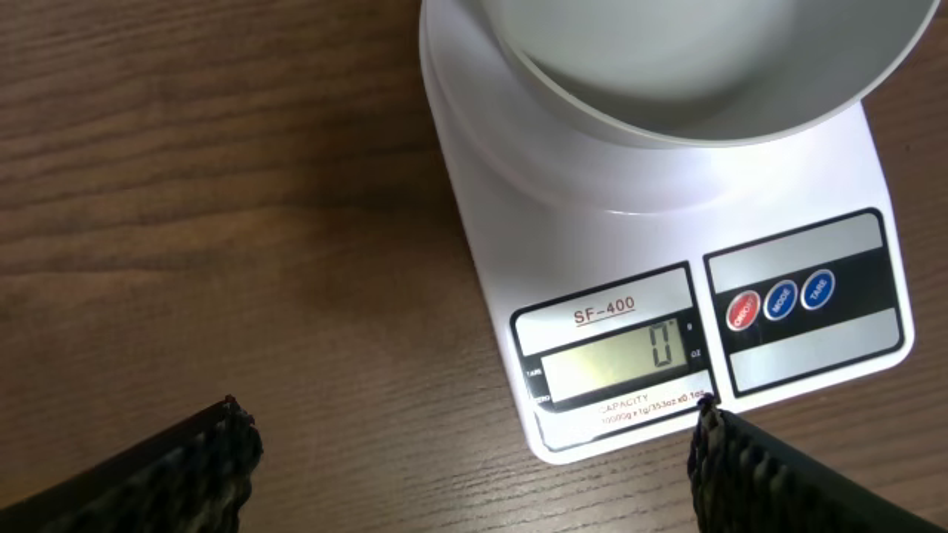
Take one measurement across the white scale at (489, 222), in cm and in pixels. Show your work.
Real size ≈ 15.1 cm
Opposite edges: (469, 240), (867, 124)
Size in the image = √((867 - 469)² + (240 - 124)²) = 415 px
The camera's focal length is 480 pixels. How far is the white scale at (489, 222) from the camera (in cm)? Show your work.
Distance = focal length × real size / size in the image = 480 × 15.1 / 415 = 17.5 cm
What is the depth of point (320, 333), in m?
0.191
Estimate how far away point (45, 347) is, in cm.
19.0
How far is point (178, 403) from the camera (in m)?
0.190
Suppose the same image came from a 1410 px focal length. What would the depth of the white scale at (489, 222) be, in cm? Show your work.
Distance = focal length × real size / size in the image = 1410 × 15.1 / 415 = 51.3 cm
